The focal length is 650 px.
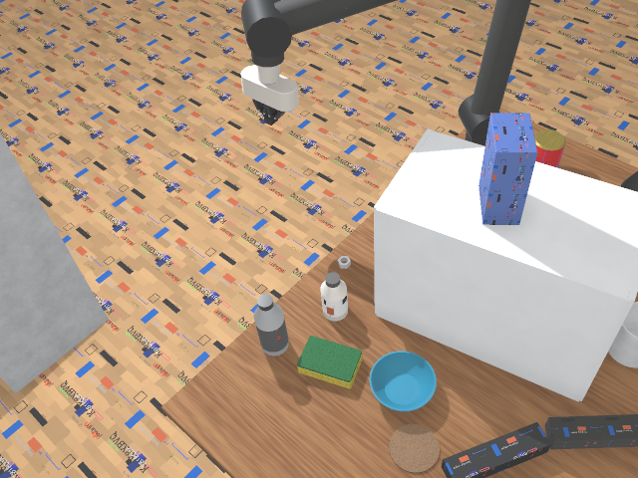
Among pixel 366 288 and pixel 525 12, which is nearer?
pixel 525 12

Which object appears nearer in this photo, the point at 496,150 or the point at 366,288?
the point at 496,150

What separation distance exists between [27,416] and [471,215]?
1.64 meters

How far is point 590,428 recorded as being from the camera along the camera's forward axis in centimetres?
114.6

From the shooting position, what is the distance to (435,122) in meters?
2.83

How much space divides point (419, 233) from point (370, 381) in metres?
0.32

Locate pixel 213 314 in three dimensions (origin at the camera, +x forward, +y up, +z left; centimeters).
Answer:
(225.9, -26.2, 36.7)

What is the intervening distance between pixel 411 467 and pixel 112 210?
72.83 inches

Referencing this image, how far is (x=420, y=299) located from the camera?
4.093 feet

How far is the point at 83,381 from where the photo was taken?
6.963 ft

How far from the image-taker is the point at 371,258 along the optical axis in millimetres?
1477

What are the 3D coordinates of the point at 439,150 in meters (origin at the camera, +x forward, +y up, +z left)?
(1.208, 0.165, -0.224)

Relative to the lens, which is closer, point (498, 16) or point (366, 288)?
point (498, 16)

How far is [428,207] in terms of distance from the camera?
1.12 meters

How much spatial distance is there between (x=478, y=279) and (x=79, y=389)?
4.941ft

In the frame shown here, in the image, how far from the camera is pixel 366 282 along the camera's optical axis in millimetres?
1435

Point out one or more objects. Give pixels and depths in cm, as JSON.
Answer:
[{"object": "bottle", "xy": [334, 297], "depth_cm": 131.2}, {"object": "bowl", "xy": [403, 380], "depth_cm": 126.9}, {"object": "coaster", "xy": [414, 448], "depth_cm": 118.0}, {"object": "box", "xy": [606, 431], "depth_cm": 114.0}]

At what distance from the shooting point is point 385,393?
49.32 inches
